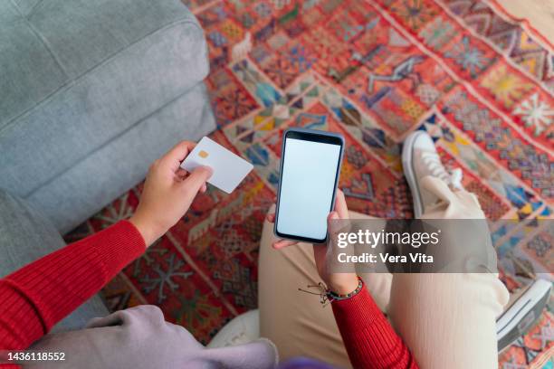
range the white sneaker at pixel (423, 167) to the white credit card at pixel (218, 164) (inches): 18.0
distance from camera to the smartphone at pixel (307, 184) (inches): 32.3
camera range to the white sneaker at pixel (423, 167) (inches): 44.5
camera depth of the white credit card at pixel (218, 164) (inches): 35.0
